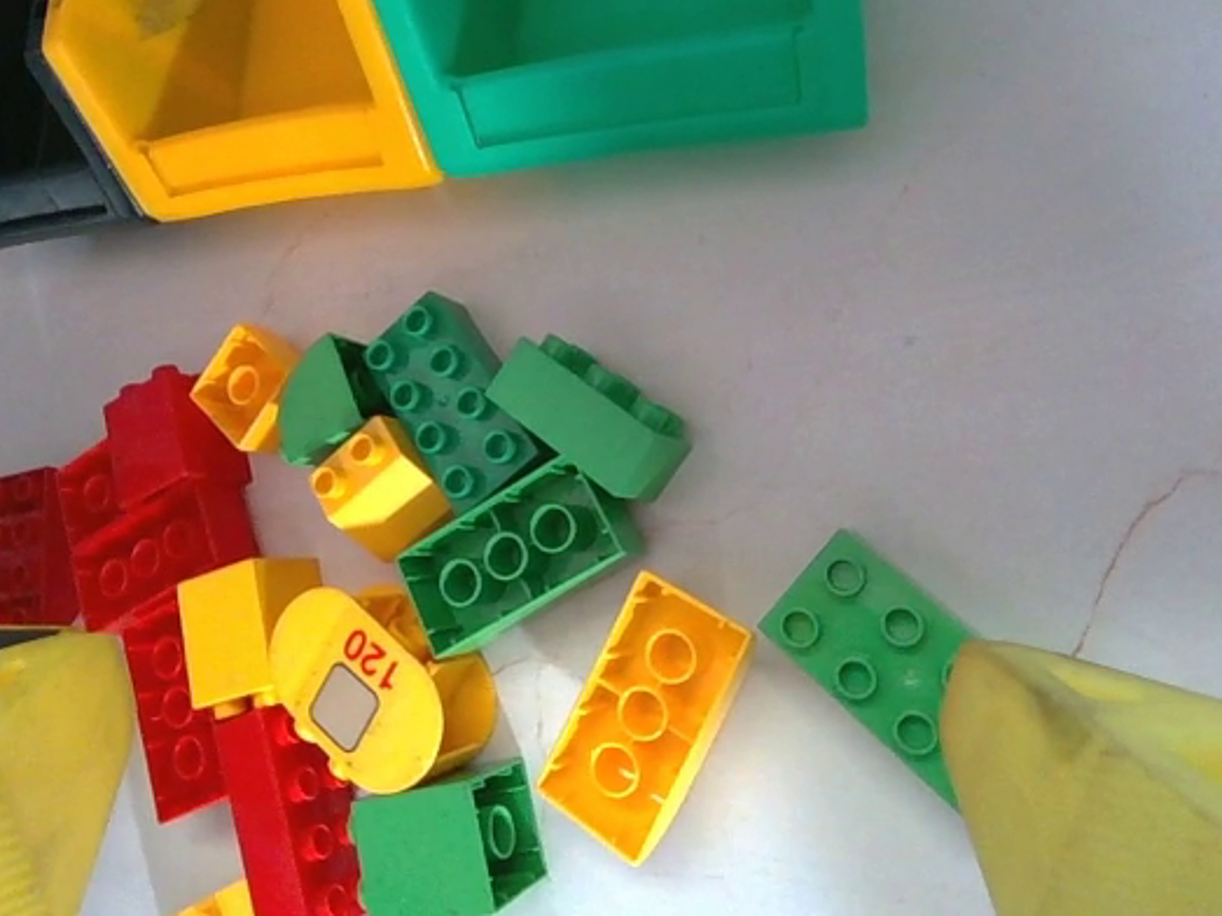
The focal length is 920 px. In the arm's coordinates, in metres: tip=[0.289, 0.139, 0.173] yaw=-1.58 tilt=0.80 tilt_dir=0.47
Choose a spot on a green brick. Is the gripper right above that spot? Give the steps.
Green brick: pixel (853, 622)
Spot straight below the gripper: (790, 618)
Gap right in the picture ≈ 0.014 m
Gap up in the picture ≈ -0.001 m
Picture right, in the arm's axes = (cos(yaw), sin(yaw)) = (cos(-1.58), sin(-1.58)) = (-0.009, -1.000)
Picture up, in the arm's axes = (-sin(yaw), cos(yaw)) = (1.000, -0.009)
Move = gap right · picture right + gap up · picture up = 0.014 · (-0.009, -1.000) + (-0.001) · (1.000, -0.009) = (-0.001, -0.014) m
Target = tip + move = (0.289, 0.139) + (-0.001, -0.014) = (0.288, 0.125) m
Distance to move = √((-0.001)² + (-0.014)²) = 0.014 m
Lined up (within 0.02 m)? 0.014 < 0.02, so yes
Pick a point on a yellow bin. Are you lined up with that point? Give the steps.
Yellow bin: pixel (199, 45)
Spot straight below the gripper: (790, 618)
Gap right in the picture ≈ -0.200 m
Gap up in the picture ≈ 0.196 m
Picture right, in the arm's axes = (cos(yaw), sin(yaw)) = (cos(-1.58), sin(-1.58)) = (-0.009, -1.000)
Picture up, in the arm's axes = (-sin(yaw), cos(yaw)) = (1.000, -0.009)
Move = gap right · picture right + gap up · picture up = -0.200 · (-0.009, -1.000) + 0.196 · (1.000, -0.009) = (0.198, 0.198) m
Target = tip + move = (0.289, 0.139) + (0.198, 0.198) = (0.487, 0.337) m
Distance to move = √(0.198² + 0.198²) = 0.280 m
Lined up (within 0.02 m)? 0.280 ≥ 0.02, so no
